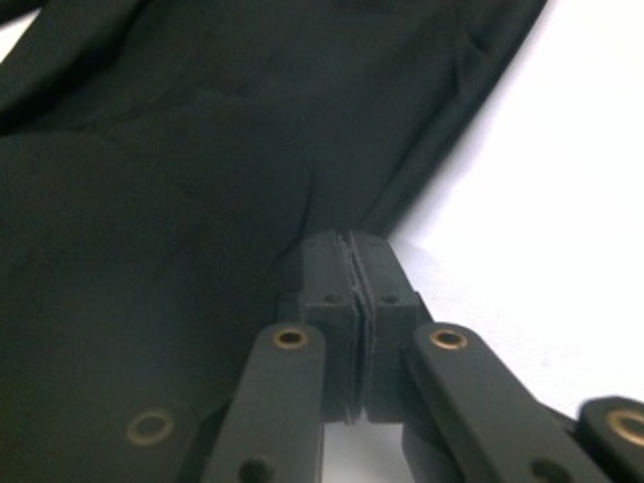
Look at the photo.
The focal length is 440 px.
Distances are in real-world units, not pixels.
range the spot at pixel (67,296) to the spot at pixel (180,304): 3.2 cm.
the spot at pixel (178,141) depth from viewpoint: 14.0 cm.
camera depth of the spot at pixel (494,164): 12.4 cm.
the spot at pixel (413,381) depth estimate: 6.9 cm.
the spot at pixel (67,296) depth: 11.0 cm.
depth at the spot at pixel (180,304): 10.5 cm.
